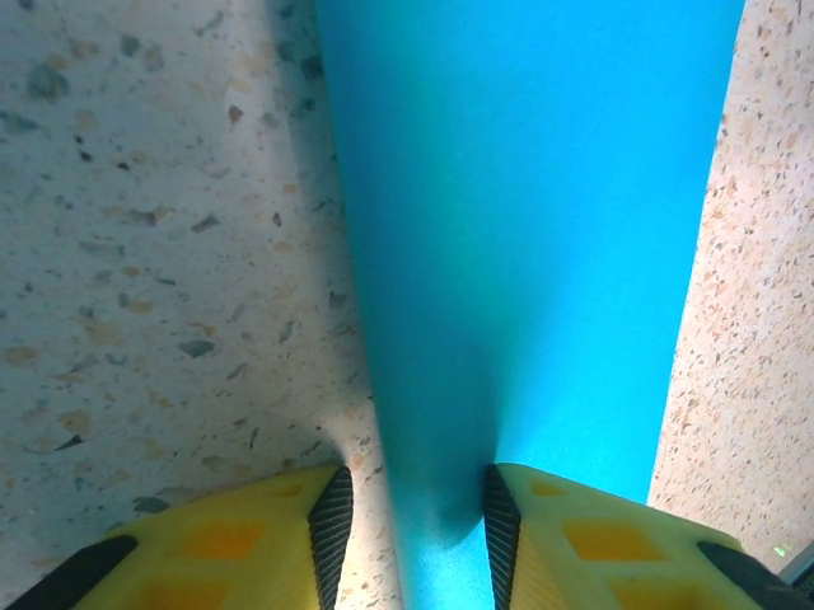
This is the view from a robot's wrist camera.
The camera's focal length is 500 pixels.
Give the vertical distance between the gripper's pointing direction and the paper seen at (534, 229) in the hand-mounted camera view.

Up by 4.4 cm.

How far is the paper seen at (534, 229) displaced sideways from the gripper fingers?

Right by 2.2 cm.

How much further along its pointing direction must the tool tip go to reach the level of the paper seen at (534, 229)?

2.1 cm.

